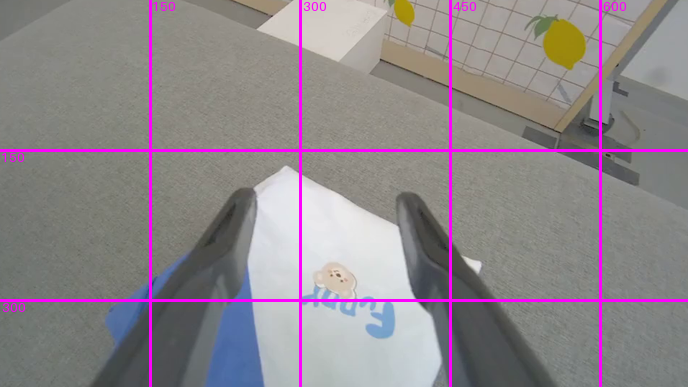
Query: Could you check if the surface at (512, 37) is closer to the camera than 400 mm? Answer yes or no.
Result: no
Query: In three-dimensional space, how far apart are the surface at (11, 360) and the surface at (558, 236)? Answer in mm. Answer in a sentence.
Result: My estimate is 406 mm.
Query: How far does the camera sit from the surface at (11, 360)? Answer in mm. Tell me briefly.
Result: About 217 mm.
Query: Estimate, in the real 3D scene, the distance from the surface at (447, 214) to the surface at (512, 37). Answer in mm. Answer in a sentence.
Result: It comes to 633 mm.
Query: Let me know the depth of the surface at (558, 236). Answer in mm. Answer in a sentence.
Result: It's about 294 mm away.
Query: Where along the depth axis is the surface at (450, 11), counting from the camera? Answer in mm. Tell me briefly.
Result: Maybe 771 mm.
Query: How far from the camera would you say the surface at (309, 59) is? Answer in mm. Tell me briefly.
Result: Around 404 mm.
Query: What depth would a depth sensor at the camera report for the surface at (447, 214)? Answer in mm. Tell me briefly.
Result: About 293 mm.
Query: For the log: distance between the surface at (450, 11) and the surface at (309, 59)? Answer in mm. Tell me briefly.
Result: 520 mm or so.
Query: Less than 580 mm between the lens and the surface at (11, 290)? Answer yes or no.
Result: yes
